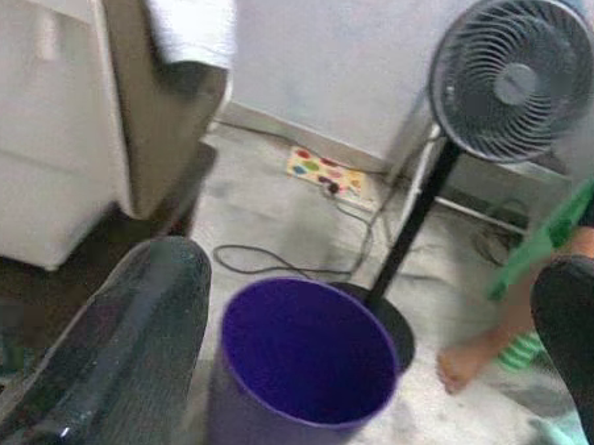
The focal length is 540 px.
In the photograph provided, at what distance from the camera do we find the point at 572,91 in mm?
817

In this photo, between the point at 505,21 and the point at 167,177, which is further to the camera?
the point at 505,21

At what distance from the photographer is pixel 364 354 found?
88.3 cm

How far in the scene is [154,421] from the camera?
74 millimetres

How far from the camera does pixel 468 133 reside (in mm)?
871

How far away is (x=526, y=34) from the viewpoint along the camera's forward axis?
2.637 feet

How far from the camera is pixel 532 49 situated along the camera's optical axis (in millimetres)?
809

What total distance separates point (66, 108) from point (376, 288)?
0.889 metres

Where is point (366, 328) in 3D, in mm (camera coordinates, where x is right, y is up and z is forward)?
(117, -177, 883)

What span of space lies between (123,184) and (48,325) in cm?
18.5

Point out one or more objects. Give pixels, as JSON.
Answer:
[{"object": "bin", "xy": [302, 375]}]

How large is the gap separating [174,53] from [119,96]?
2.45 inches

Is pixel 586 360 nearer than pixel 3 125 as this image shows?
Yes

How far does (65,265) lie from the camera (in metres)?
0.589

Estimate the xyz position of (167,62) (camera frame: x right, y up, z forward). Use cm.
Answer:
(-11.0, 13.7, 47.4)

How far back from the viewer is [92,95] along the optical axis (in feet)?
1.365

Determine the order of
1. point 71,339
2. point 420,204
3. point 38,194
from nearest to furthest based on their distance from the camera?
point 71,339, point 38,194, point 420,204

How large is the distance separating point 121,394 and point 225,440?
0.819m
